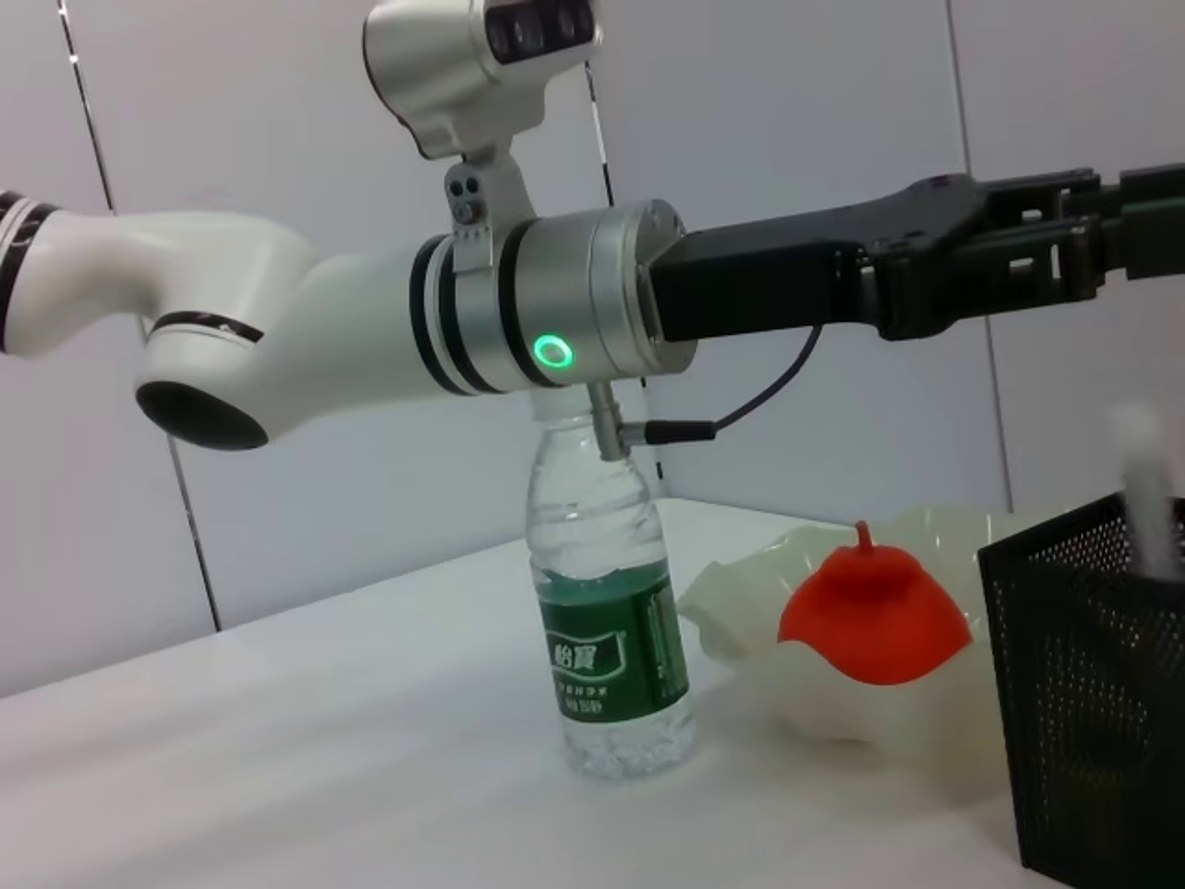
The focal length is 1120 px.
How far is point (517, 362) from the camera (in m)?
0.413
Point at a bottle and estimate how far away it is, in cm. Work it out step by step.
Pixel: (595, 528)
Edges: (538, 592), (667, 570)
Apparent size = √((667 - 538)² + (592 - 570)²) = 131 px
Actual size ≈ 5.7 cm
Depth = focal length × actual size / apparent size = 1120 × 5.7 / 131 = 48.7 cm
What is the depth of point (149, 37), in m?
0.833
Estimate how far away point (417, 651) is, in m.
0.725
